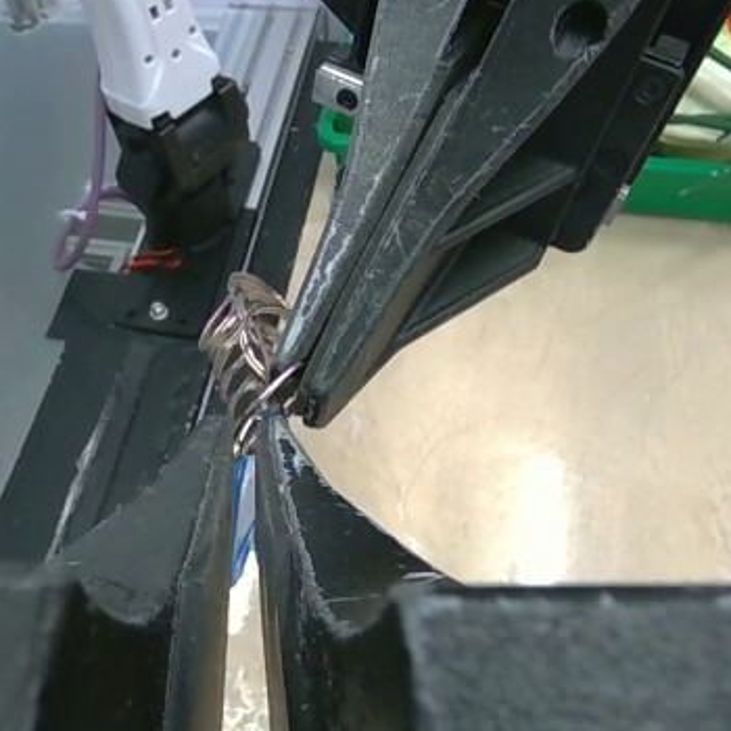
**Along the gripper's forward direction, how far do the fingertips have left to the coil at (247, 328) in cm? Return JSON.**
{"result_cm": 2.0}

